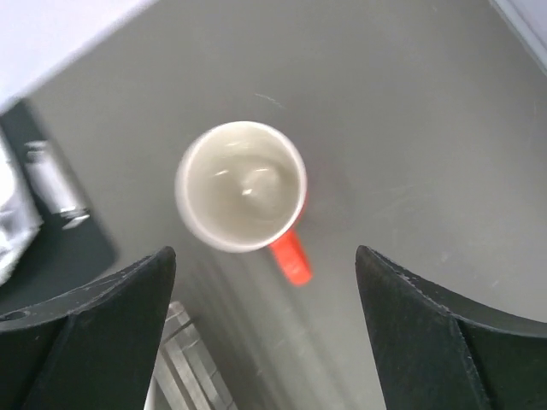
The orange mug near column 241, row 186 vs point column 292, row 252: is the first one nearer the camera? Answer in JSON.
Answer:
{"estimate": false}
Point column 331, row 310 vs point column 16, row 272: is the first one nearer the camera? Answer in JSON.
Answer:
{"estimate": true}
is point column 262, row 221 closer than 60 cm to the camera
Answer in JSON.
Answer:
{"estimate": true}
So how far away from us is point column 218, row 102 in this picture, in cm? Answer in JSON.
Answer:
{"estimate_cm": 32.5}
